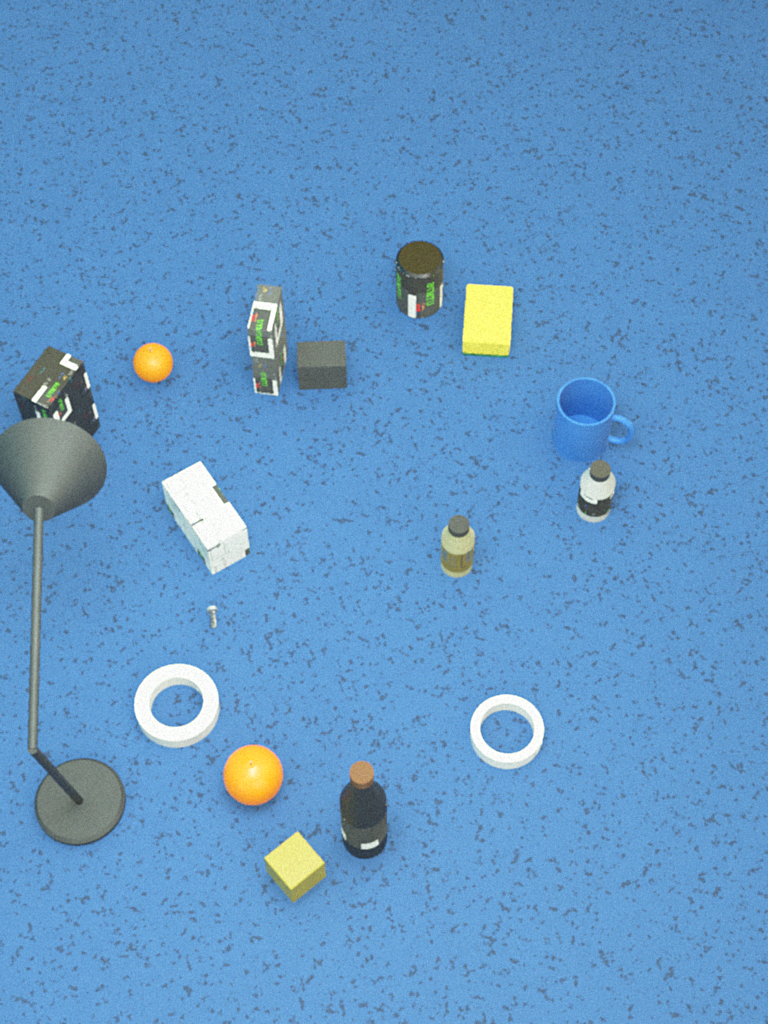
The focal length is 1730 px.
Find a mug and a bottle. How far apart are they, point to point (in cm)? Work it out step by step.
Mug: pixel (586, 420), depth ≈ 264.7 cm
Bottle: pixel (596, 492), depth ≈ 249.3 cm
Offset across the image ≈ 11.2 cm
Depth offset = 264.7 - 249.3 = 15.4 cm
Straight-line distance = √(offset across the image² + depth offset²) = √(11.2² + 15.4²) = 19.0 cm
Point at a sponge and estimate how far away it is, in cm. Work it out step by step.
Pixel: (487, 321)
Opposite edges: (464, 319), (510, 322)
Size in pixels = √((510 - 464)² + (322 - 319)²) = 46 px
Physical size ≈ 7.2 cm
Depth = focal length × physical size / size in pixels = 1730 × 7.2 / 46 = 270.8 cm
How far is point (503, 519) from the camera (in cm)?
256.4
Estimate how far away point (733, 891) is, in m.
2.275
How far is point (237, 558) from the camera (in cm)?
252.6
